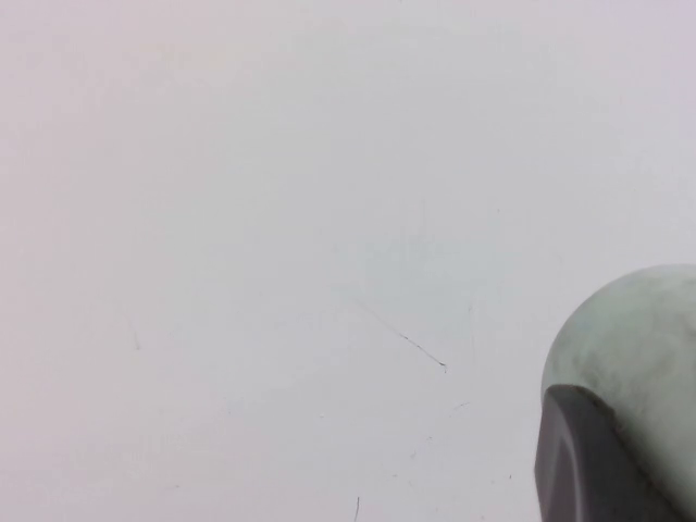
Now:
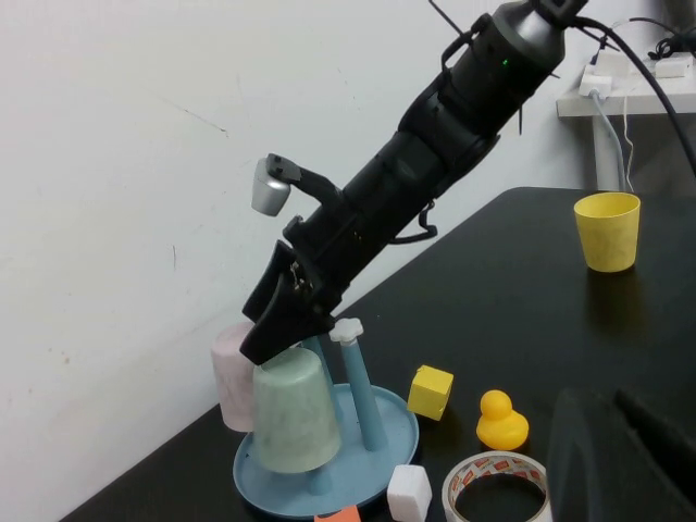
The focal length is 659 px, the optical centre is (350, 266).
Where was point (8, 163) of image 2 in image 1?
[209, 380]
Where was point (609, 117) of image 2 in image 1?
out of view
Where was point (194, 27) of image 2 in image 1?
[436, 254]
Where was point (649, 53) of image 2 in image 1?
out of view
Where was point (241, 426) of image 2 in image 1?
out of view
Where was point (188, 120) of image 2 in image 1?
[410, 352]
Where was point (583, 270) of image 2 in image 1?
out of view
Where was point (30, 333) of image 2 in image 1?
out of view
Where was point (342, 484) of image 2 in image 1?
out of view
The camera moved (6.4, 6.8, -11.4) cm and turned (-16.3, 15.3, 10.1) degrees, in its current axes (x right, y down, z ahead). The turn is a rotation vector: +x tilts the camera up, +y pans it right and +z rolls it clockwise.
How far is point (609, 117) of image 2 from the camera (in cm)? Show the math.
Same point in image 1: out of view, so can't triangulate
Depth by eye ~ 133.3 cm
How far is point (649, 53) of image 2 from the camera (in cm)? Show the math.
Same point in image 1: out of view, so can't triangulate
Depth by eye ~ 136.4 cm
